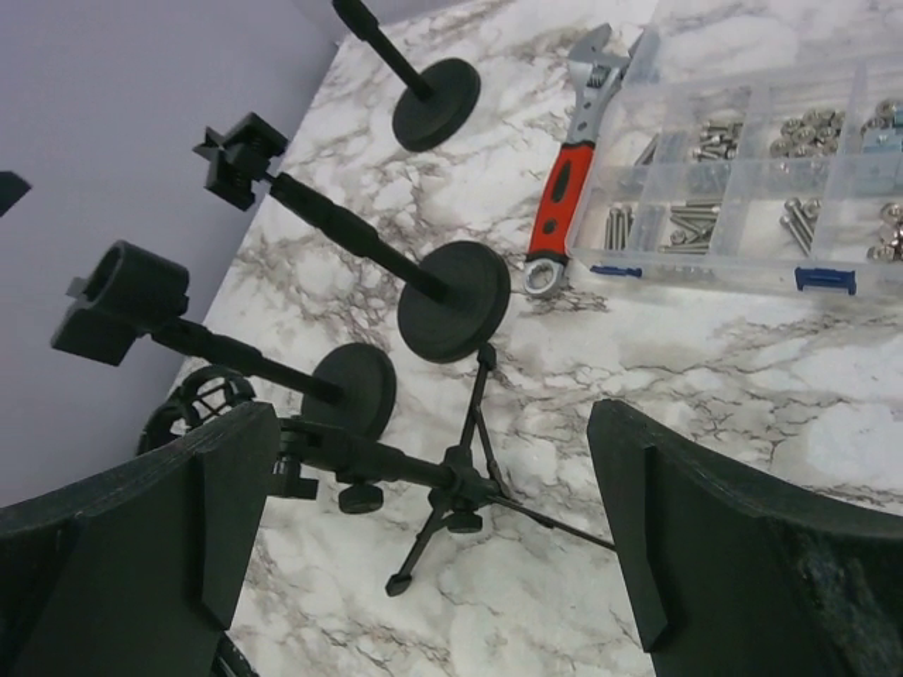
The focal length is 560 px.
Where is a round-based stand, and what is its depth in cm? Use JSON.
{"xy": [421, 123], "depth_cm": 57.7}
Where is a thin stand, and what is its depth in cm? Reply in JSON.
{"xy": [438, 102], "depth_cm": 57.2}
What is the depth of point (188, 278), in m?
0.33
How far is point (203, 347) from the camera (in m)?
0.39
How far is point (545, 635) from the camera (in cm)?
33.8
